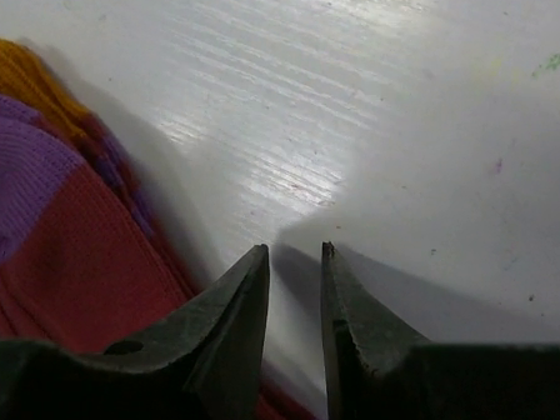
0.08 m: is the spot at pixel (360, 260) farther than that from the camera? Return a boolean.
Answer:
True
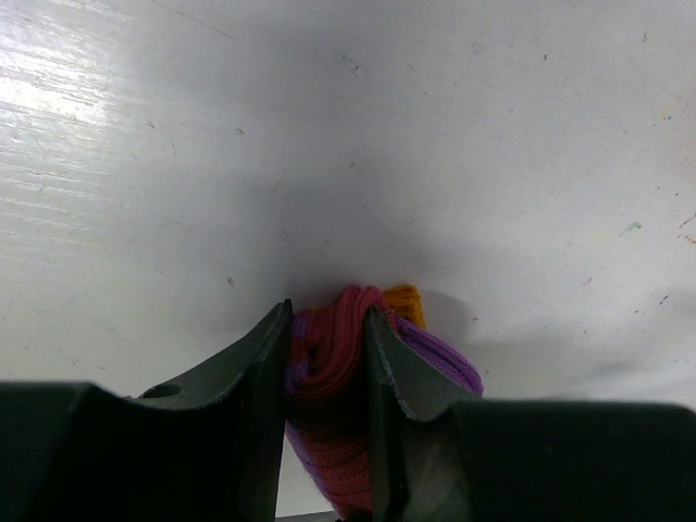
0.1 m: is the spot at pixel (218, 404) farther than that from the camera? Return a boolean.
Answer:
False
